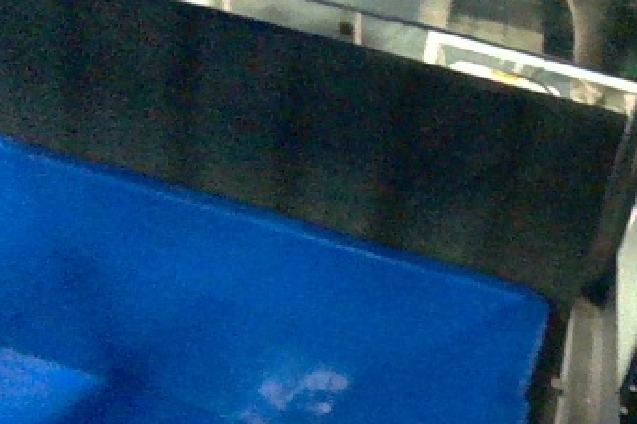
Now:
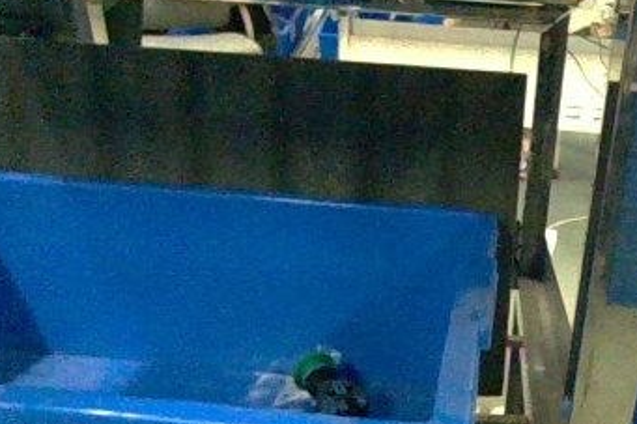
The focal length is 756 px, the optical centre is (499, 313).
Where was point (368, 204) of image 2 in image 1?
[392, 257]
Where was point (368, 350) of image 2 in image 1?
[362, 421]
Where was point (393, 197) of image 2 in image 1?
[422, 245]
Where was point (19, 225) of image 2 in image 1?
out of view
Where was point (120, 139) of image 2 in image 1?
[93, 107]
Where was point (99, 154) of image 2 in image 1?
[67, 120]
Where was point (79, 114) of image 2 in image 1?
[45, 67]
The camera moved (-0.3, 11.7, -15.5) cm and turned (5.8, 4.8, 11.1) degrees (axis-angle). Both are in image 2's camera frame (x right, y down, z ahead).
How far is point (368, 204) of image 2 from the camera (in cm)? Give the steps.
In image 1: (392, 257)
Lens distortion: small
Corrected for the turn = (392, 257) rotated by (-5.8, -4.8, -11.1) degrees = (325, 361)
Shift in y = 361 - 204 = 157 px
Pixels from centre = 361 - 313 = 48 px
Depth = (focal length × move down - pixels from centre × move ahead) / shift = (756 × 11.7 - 48 × (-15.5)) / 157 = (8845.2 - (-744)) / 157 = 9589.2 / 157 = 61.1 cm
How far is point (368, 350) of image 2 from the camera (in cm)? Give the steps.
In image 1: (362, 421)
Lens distortion: small
Corrected for the turn = (362, 421) rotated by (-5.8, -4.8, -11.1) degrees = (324, 535)
Shift in y = 535 - 350 = 185 px
Pixels from centre = 535 - 313 = 222 px
Depth = (focal length × move down - pixels from centre × move ahead) / shift = (756 × 11.7 - 222 × (-15.5)) / 185 = (8845.2 - (-3441)) / 185 = 12286.2 / 185 = 66.4 cm
